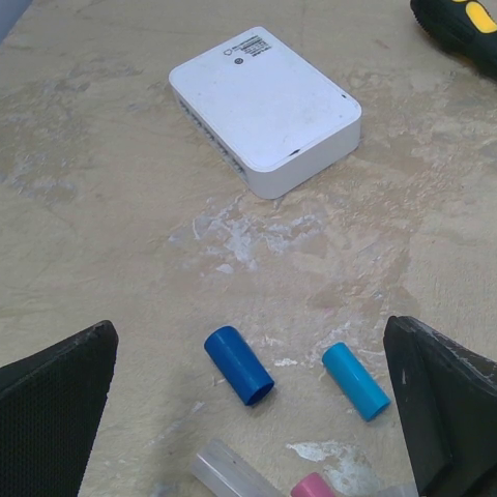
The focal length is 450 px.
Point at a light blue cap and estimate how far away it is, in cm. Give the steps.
Pixel: (355, 380)
Opposite edges: (328, 349), (379, 412)
Apparent size = sqrt((379 - 328)^2 + (412 - 349)^2) = 81 px
True size ≈ 3.1 cm
Depth = focal length * true size / apparent size = 450 * 3.1 / 81 = 17.2 cm
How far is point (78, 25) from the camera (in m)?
0.333
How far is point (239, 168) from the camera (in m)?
0.234
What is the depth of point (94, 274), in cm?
22.0
